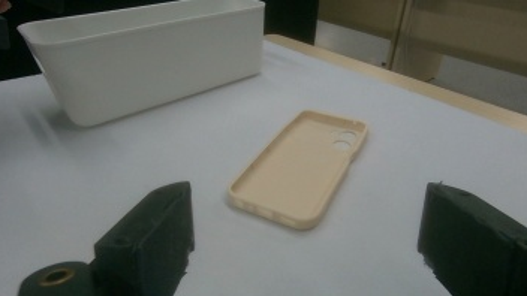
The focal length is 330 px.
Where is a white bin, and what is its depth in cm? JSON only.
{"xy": [128, 59], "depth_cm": 34.6}
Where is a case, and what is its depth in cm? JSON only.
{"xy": [282, 190], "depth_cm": 28.4}
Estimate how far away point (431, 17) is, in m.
1.565
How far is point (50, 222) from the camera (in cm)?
25.4
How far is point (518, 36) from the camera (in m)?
1.368
